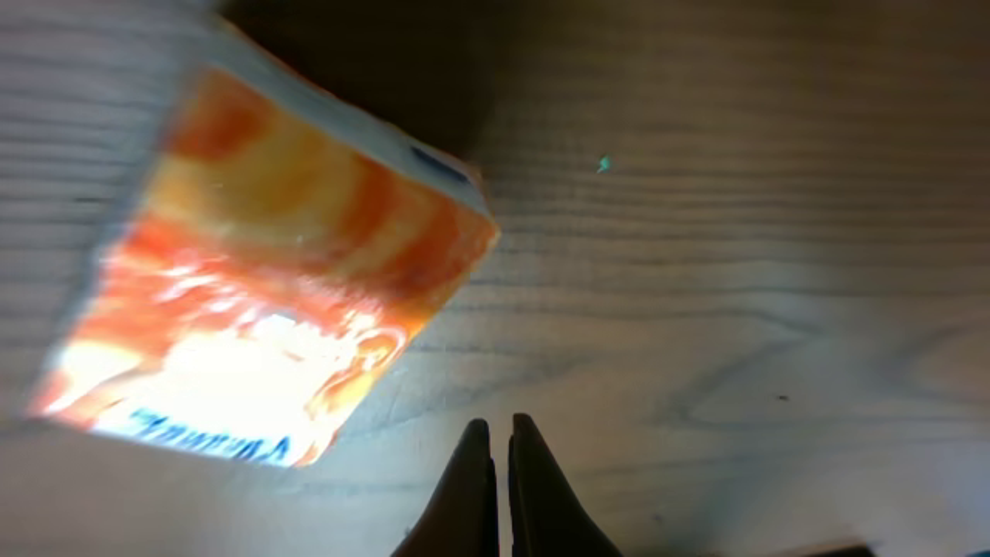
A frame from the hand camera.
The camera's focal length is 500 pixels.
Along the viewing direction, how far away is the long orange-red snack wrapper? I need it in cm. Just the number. 7.9
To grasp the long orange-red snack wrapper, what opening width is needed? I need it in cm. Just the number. 4.8
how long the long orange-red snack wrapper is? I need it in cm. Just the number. 7.3
